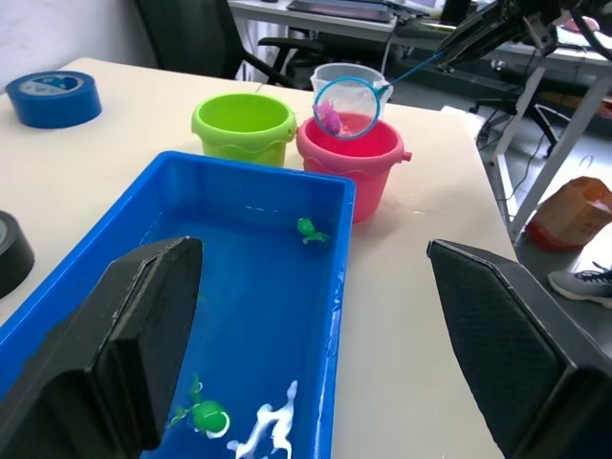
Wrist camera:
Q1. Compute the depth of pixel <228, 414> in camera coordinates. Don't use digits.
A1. twenty-five centimetres

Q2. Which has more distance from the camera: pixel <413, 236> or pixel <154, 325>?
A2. pixel <413, 236>

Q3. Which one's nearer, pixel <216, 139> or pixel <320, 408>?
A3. pixel <320, 408>

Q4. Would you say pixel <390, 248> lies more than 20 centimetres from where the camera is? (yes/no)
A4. yes

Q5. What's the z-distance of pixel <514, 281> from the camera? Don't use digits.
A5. seven centimetres

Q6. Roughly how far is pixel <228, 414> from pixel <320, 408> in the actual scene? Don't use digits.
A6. nine centimetres

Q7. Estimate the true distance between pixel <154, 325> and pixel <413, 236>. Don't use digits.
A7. forty centimetres

